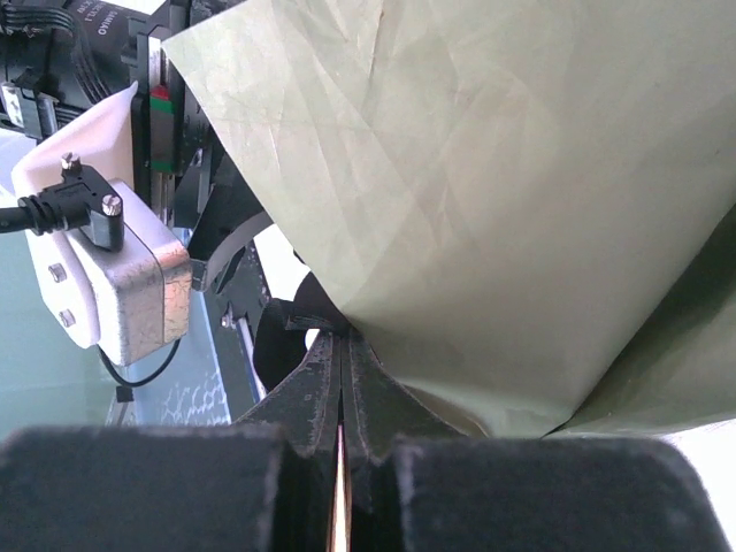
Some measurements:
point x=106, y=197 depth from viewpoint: 130mm
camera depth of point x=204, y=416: 498mm
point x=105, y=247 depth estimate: 133mm
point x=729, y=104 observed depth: 125mm
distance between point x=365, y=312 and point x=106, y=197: 77mm
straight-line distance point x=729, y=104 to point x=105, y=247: 166mm
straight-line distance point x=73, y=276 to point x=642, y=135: 156mm
